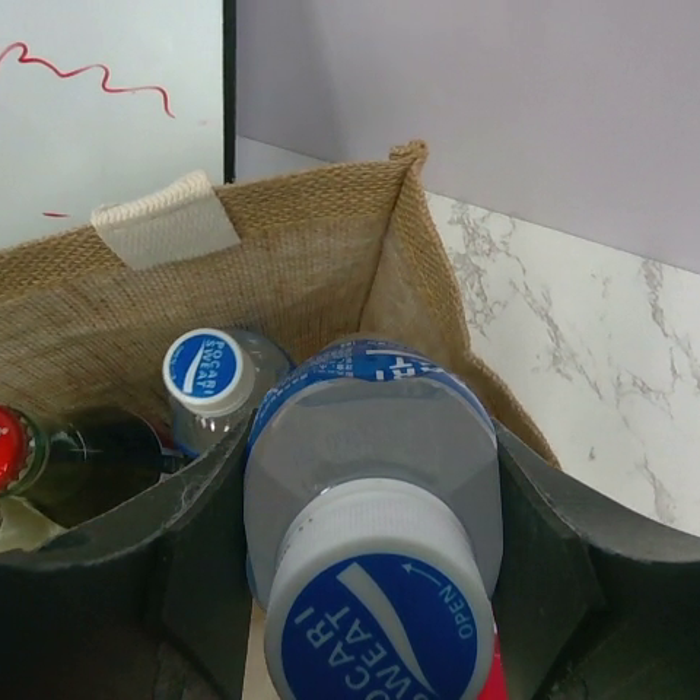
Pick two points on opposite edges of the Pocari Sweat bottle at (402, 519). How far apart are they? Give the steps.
Actual span ≈ 5.0 cm
Endpoints: (245, 519), (500, 519)
Span in the image = 500 - 245 = 255 px
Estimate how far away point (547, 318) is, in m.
0.459
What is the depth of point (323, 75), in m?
0.379
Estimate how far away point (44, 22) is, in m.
0.276
